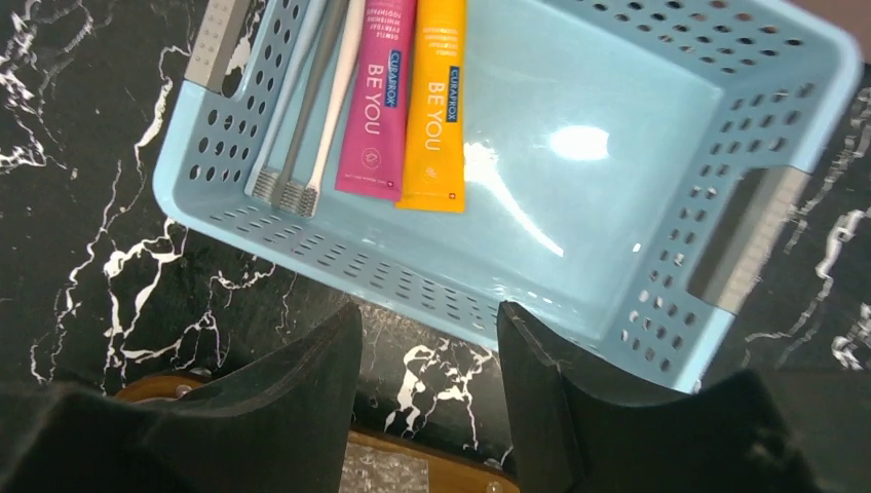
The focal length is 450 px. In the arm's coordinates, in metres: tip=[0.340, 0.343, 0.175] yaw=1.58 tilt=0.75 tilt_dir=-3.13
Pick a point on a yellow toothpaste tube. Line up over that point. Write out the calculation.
Yellow toothpaste tube: pixel (433, 182)
Spot straight below the gripper: (431, 250)
Error right in the picture: about 0.001 m
Error up in the picture: about 0.045 m
Picture right, in the arm's axes = (cos(yaw), sin(yaw)) = (cos(1.58), sin(1.58)) = (-0.009, 1.000)
Picture up, in the arm's axes = (-sin(yaw), cos(yaw)) = (-1.000, -0.009)
Move = error right * picture right + error up * picture up = 0.001 * (-0.009, 1.000) + 0.045 * (-1.000, -0.009) = (-0.045, 0.001) m
Goal = tip + move = (0.340, 0.343) + (-0.045, 0.001) = (0.295, 0.344) m
Distance to move = sqrt((-0.045)^2 + 0.001^2) = 0.045 m
Lined up before moving (within 0.02 m)? 0.045 >= 0.02, so no
